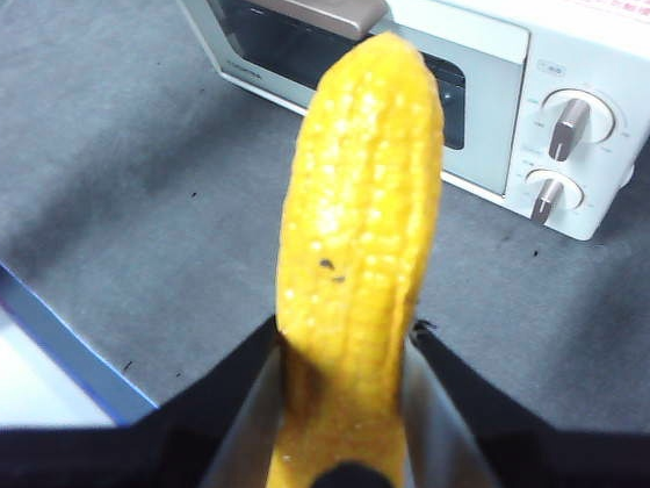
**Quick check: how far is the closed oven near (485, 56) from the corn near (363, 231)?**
~20.9cm

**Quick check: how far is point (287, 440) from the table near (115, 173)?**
~46.1cm

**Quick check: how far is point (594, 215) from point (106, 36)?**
~55.6cm

